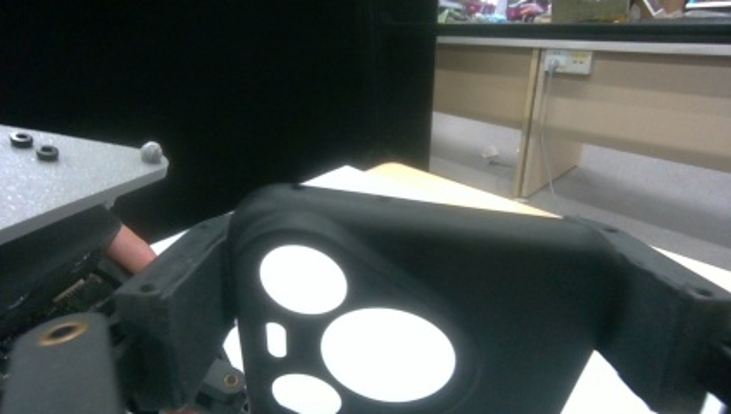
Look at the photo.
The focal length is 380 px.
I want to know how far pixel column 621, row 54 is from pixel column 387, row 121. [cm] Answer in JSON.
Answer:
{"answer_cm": 85.4}
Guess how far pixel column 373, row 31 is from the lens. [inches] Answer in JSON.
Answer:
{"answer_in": 53.8}
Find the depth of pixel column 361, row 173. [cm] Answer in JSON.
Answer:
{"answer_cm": 56.6}
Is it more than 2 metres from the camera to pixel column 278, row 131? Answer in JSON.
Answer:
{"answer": false}
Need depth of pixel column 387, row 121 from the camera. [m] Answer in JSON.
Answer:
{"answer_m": 1.548}
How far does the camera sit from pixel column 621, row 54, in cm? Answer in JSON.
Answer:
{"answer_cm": 127.9}
